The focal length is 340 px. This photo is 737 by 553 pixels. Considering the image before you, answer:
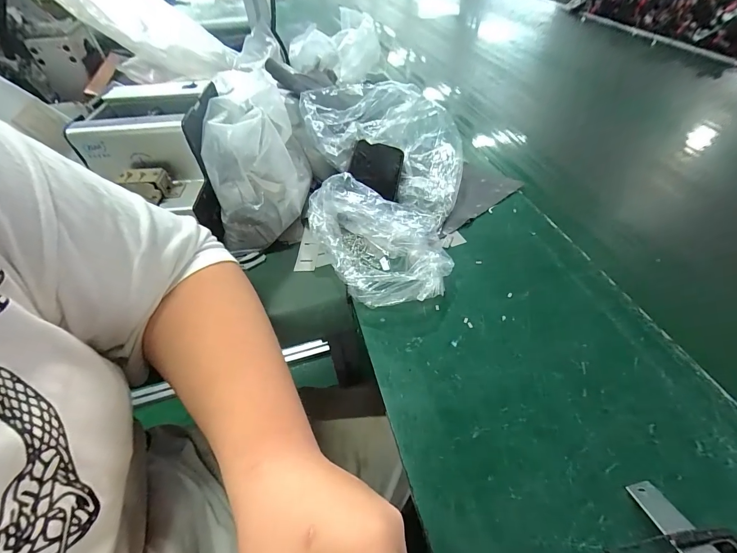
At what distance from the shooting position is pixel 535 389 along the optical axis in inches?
11.94

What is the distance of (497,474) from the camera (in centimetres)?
26.3

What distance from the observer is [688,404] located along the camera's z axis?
0.955ft

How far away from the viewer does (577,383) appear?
306 millimetres

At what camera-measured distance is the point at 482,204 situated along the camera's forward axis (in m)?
0.47

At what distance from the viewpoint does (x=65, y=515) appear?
168 mm

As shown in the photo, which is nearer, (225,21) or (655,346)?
(655,346)

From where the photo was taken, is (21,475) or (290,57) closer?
(21,475)

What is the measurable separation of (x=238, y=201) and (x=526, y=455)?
0.37 metres

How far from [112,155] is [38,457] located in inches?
12.83

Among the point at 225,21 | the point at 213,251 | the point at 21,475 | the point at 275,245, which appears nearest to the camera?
the point at 21,475

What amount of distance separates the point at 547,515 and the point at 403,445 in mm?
111

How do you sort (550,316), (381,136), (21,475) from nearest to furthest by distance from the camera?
(21,475)
(550,316)
(381,136)

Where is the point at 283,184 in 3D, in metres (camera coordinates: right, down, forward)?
(-0.104, -0.113, 0.415)

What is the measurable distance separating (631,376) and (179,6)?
2.24 m

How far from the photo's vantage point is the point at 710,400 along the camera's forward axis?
0.29m

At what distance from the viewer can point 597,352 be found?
32.6 centimetres

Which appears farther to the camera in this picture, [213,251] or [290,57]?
[290,57]

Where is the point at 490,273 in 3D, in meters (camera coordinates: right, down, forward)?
(0.143, -0.004, 0.397)

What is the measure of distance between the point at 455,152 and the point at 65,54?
1.880 ft

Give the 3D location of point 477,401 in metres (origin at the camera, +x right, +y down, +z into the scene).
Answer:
(0.096, 0.111, 0.300)

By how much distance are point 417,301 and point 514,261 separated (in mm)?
135

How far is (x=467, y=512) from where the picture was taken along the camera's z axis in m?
0.25
